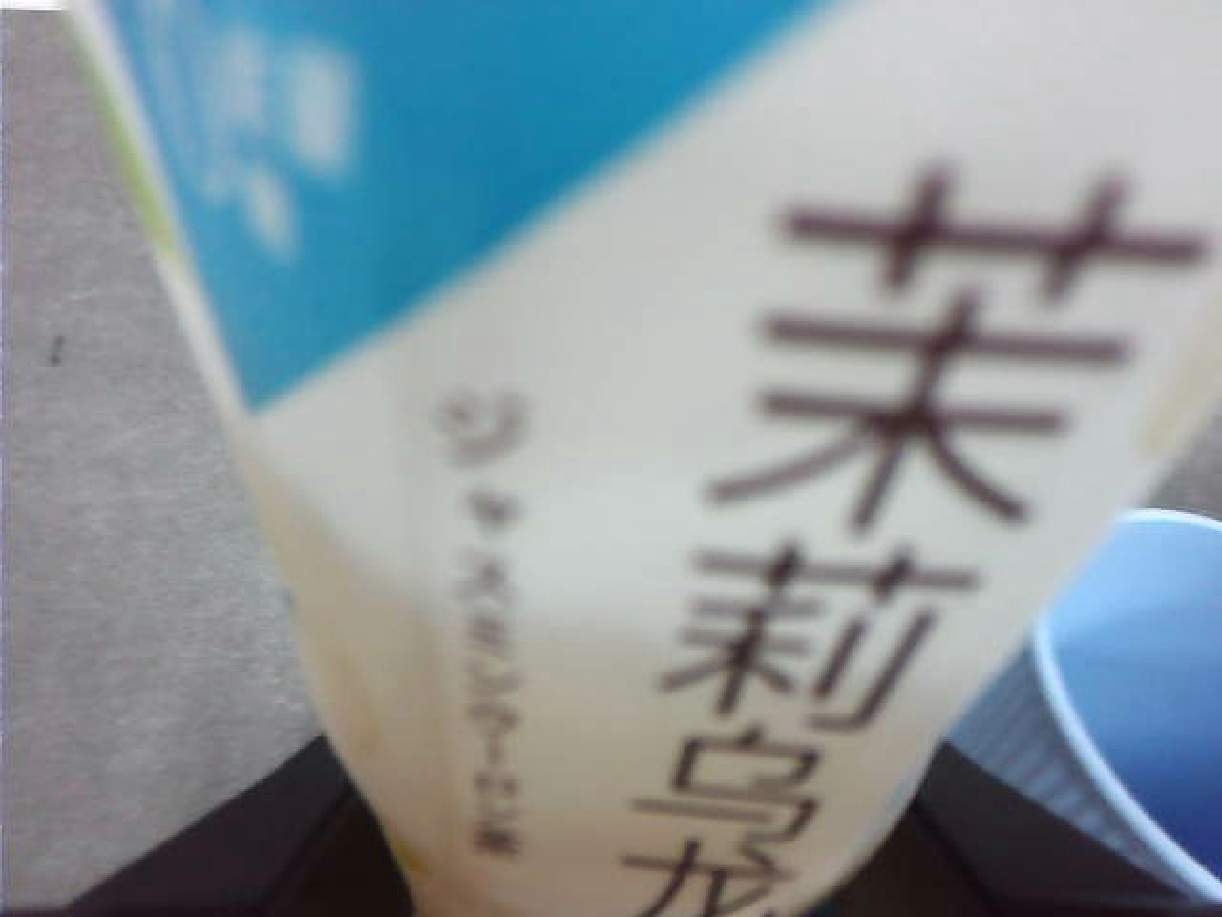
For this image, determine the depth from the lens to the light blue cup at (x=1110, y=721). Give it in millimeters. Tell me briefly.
Depth: 209 millimetres.
